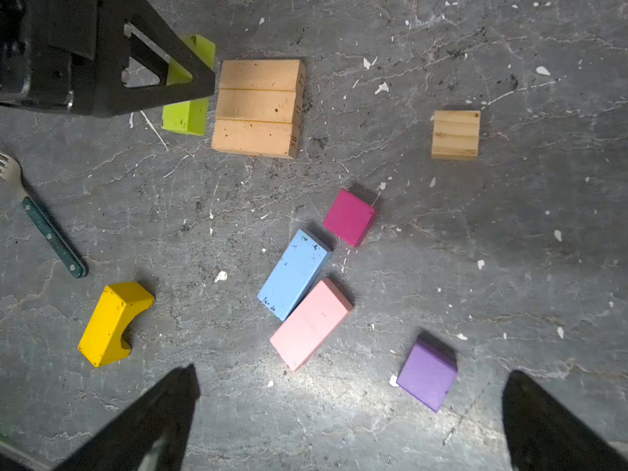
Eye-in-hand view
If you pan a magnifier upward starting at the photo's bottom edge, which of the lime block near (187,114) or the pink bar near (310,324) does it pass over first? Answer: The pink bar
Swiping the purple cube near (427,374) away from the gripper: left or right, from the camera's view? Answer: Right
Before grasping, the arm should get the lime block near (187,114) into the image centre. Should the camera yaw right or left? Answer: Left
Would nudging the small tan cube near (455,134) leftward in the camera's view give it more room from the magenta cube near (349,217)? Answer: No
If a printer prints this photo starting from its bottom edge, which of the small tan cube near (455,134) or the yellow block near (112,324) gets printed first? Answer: The yellow block
To keep the yellow block near (112,324) from colliding with the pink bar near (310,324), which sideways direction in the image should it not be moved, left or right? Answer: Right
